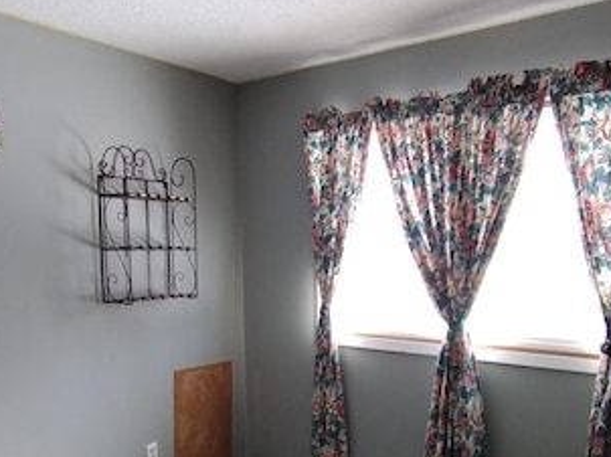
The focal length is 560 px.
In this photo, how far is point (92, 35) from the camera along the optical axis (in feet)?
9.02

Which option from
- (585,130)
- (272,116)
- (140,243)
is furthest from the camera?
(272,116)

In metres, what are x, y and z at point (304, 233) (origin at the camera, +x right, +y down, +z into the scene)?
(-0.01, 0.05, 3.30)

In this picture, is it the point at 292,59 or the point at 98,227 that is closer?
the point at 98,227

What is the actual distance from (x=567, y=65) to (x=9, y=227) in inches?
97.4

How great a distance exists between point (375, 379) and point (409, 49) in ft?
5.58

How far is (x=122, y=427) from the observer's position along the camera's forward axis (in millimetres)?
2759

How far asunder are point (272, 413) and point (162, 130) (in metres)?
1.80

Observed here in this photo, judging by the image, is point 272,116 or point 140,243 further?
point 272,116

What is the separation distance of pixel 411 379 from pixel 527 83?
149cm

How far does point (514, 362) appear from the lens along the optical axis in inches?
102

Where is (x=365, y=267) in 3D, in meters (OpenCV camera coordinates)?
(0.32, 0.24, 3.15)

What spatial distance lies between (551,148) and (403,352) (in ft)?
3.90

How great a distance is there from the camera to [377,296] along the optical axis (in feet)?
10.2

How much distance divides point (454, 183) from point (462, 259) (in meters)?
0.36

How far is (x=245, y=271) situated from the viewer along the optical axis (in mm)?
3539

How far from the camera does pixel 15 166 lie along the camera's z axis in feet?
7.98

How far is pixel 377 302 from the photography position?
3.11 m

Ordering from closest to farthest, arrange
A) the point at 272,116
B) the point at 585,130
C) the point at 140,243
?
the point at 585,130 → the point at 140,243 → the point at 272,116

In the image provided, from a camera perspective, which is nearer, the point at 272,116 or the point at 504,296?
the point at 504,296

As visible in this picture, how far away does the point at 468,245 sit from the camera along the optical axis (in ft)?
8.78

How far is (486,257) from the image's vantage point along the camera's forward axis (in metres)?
2.64

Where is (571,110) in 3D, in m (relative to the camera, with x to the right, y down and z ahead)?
(1.09, -0.46, 2.48)
